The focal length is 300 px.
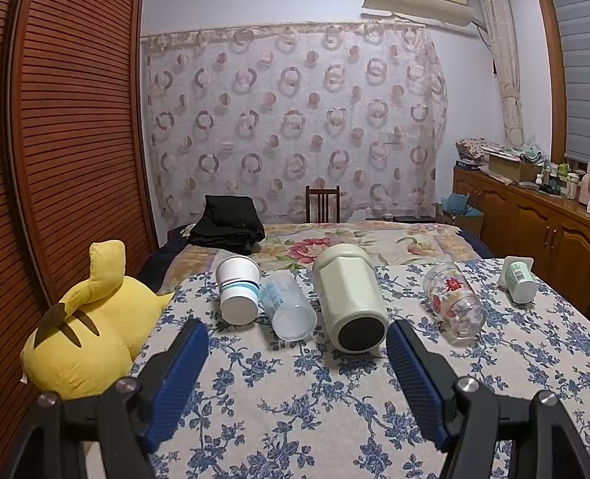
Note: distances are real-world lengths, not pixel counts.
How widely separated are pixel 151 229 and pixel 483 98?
2.531 meters

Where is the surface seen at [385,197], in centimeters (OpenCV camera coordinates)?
(67.9, -31.7, 217.9)

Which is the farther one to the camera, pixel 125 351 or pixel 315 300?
pixel 125 351

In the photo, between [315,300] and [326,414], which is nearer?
[326,414]

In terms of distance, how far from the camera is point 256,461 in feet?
0.658

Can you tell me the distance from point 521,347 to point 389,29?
2.246 meters

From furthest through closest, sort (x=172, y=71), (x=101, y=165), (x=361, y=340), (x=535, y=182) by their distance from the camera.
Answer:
(x=172, y=71)
(x=535, y=182)
(x=101, y=165)
(x=361, y=340)

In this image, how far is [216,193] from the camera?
84.51 inches

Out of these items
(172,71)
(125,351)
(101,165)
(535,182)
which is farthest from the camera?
(172,71)

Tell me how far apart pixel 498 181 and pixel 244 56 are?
6.236 feet

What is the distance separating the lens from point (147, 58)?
5.744 feet

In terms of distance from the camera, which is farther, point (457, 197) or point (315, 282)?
point (457, 197)

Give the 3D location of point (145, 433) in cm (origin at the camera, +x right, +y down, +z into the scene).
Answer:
(-4.0, 5.1, 6.0)

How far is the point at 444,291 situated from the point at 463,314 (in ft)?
0.144

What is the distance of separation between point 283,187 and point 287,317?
1867mm

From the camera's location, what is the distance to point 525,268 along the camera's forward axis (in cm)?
38.6

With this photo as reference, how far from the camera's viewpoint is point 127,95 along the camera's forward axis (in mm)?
997

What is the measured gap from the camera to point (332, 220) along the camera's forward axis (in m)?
2.236

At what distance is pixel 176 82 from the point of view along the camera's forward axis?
1842mm

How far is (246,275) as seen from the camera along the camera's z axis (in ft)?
1.327

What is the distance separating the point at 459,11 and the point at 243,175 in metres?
2.102

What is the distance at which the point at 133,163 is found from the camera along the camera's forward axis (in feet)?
3.639

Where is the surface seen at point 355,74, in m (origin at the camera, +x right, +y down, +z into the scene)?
(0.424, -1.175, 1.870)
